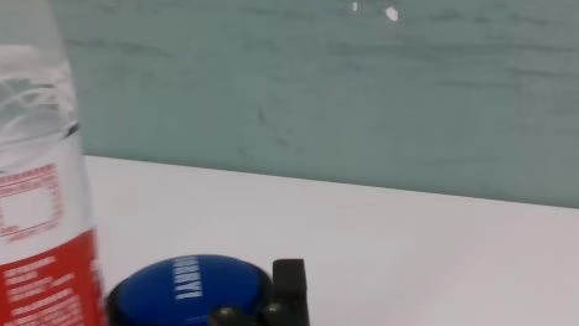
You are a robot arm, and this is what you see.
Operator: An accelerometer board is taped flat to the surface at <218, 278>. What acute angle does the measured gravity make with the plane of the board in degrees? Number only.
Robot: 75
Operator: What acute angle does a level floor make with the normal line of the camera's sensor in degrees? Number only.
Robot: 19
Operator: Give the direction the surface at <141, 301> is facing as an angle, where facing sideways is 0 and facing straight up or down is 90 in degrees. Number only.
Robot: 72
